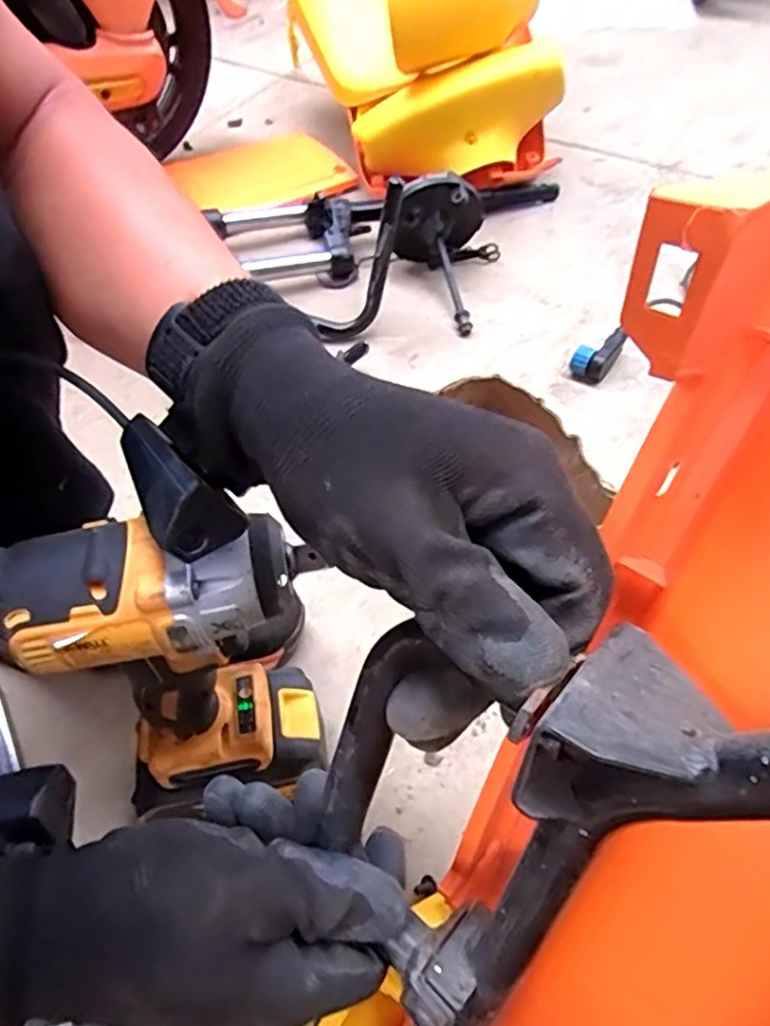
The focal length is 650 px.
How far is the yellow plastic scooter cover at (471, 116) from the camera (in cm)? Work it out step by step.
Edges: (357, 150), (564, 78)
Physical size ~ 31.4 cm
Size in pixels = sqrt((564 - 357)**2 + (150 - 78)**2) = 219 px
Distance = focal length * physical size / size in pixels = 650 * 31.4 / 219 = 93.2 cm
